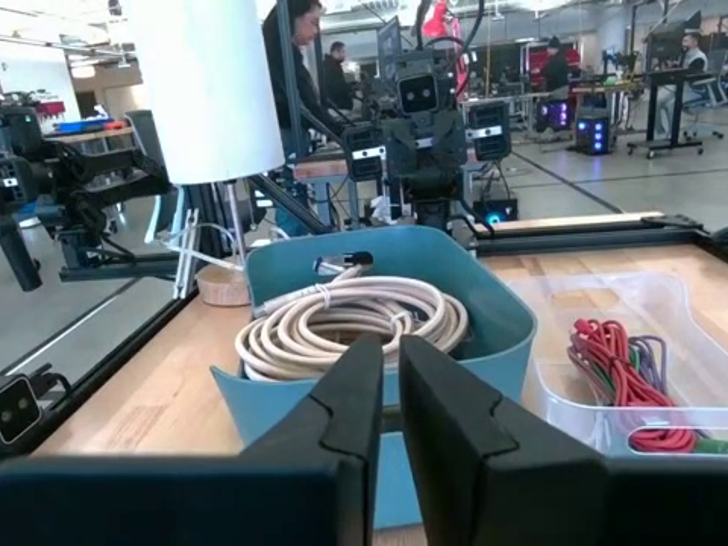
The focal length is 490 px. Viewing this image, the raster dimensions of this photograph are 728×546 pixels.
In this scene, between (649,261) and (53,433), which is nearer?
(53,433)

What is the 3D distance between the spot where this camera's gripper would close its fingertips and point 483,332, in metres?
0.250

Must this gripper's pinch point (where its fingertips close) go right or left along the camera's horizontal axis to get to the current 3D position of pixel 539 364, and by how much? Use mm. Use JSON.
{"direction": "right", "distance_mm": 151}

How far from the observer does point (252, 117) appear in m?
0.594

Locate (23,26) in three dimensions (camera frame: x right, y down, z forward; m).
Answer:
(-2.967, -2.150, 4.132)

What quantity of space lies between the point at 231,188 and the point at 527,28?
468.4 centimetres

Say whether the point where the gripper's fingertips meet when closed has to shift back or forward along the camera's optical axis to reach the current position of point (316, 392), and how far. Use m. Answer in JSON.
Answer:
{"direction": "back", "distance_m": 0.034}

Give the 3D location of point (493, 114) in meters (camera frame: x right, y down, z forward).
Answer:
(0.148, -0.182, 0.566)

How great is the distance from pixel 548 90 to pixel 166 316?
4808 millimetres

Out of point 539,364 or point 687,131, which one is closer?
point 539,364

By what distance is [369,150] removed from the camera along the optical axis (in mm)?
594

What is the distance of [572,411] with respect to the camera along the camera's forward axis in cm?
26.7

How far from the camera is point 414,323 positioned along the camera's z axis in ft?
1.245

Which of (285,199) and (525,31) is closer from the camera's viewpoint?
(285,199)

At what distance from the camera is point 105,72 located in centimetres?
450.0

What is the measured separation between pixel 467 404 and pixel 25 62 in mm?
5553

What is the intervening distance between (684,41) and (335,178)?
13.550 feet

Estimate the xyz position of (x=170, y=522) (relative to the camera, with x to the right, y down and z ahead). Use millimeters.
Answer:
(-13, 17, 33)

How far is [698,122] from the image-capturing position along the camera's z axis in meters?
5.011

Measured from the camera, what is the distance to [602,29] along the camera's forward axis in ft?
14.790

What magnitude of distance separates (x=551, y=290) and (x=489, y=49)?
4.512m

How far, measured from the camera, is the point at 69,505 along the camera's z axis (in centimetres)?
3.3

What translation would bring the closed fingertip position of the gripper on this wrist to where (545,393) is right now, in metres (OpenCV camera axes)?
(0.096, 0.050, 0.171)

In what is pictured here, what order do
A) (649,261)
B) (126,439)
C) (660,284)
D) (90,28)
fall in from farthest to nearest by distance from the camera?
(90,28) → (649,261) → (660,284) → (126,439)

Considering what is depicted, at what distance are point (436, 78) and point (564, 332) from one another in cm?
31.4

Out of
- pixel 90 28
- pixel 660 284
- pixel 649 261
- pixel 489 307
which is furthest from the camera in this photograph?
pixel 90 28

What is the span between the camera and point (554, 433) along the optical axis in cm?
6.5
